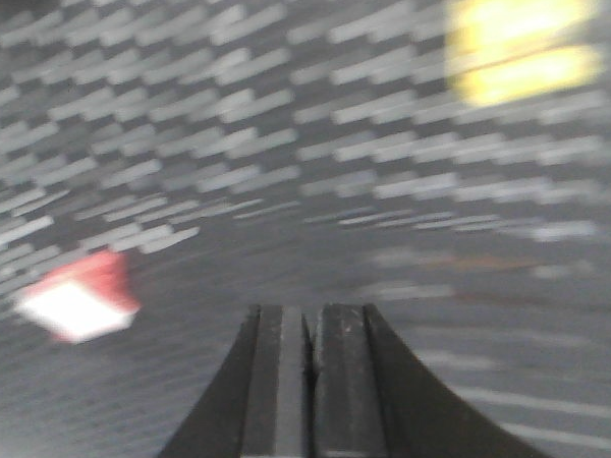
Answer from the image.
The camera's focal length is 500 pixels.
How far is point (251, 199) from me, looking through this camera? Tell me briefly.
Looking through the camera, point (251, 199) is about 22.3 cm away.
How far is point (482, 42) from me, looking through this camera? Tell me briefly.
Looking through the camera, point (482, 42) is about 18.2 cm away.
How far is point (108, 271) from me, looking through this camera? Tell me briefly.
Looking through the camera, point (108, 271) is about 25.7 cm away.
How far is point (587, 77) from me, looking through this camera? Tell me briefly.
Looking through the camera, point (587, 77) is about 17.8 cm away.
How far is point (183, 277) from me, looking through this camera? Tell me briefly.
Looking through the camera, point (183, 277) is about 24.8 cm away.
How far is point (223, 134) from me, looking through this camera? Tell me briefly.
Looking through the camera, point (223, 134) is about 21.5 cm away.
